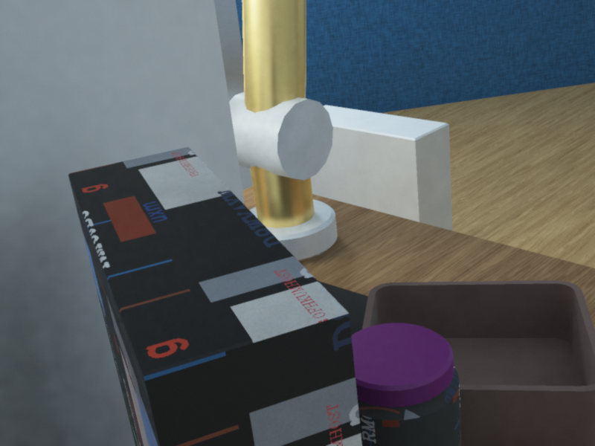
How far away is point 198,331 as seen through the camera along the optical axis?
0.223 m

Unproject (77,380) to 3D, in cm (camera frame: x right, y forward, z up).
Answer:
(-12.4, 43.0, -8.9)

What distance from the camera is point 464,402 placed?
1.758 feet

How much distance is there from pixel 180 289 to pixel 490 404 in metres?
0.349

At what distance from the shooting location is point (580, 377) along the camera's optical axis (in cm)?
61.7

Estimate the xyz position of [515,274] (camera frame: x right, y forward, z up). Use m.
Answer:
(0.225, 0.788, -0.053)

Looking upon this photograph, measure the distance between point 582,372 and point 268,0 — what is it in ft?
1.538

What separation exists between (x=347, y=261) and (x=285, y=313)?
0.634 metres

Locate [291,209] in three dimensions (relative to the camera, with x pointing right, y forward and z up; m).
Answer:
(-0.006, 0.864, 0.015)

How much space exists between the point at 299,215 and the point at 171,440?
658 millimetres

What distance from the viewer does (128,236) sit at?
0.293 m

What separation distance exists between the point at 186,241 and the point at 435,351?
0.716ft

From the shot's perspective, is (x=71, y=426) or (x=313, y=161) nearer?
(x=71, y=426)

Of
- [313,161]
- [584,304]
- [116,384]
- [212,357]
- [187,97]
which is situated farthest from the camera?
[313,161]

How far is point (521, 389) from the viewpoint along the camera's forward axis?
0.525 meters

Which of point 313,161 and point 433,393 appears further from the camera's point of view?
point 313,161

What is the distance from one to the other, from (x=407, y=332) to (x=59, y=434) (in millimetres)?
211

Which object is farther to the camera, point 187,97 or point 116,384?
point 187,97

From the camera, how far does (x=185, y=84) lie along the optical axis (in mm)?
570

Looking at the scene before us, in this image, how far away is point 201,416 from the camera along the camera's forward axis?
0.218 metres

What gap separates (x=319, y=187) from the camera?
2.119m

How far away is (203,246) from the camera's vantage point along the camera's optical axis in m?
0.277

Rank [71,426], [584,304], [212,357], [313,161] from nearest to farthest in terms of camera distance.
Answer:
[212,357] → [71,426] → [584,304] → [313,161]
